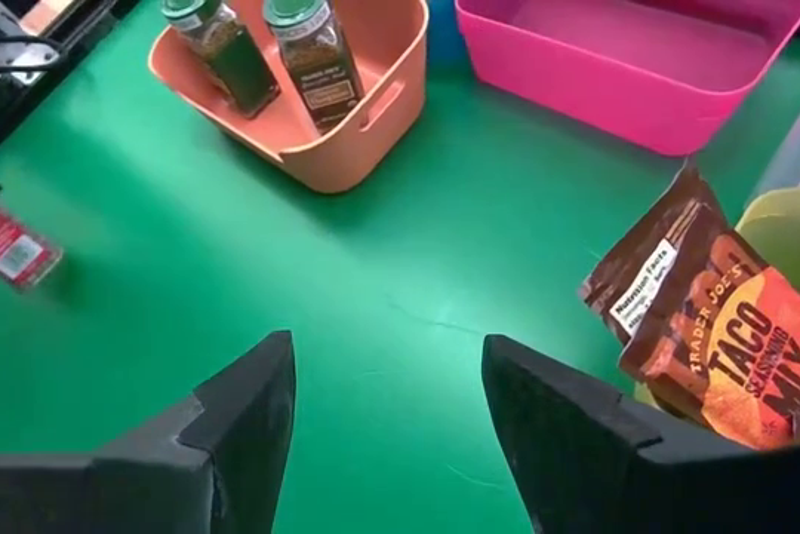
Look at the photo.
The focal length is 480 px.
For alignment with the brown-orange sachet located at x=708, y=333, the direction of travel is right.
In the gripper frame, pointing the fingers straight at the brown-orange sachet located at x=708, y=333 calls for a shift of 5.6in to the right and 1.6in down.
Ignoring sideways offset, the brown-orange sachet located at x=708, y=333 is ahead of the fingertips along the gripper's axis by 3.3in.
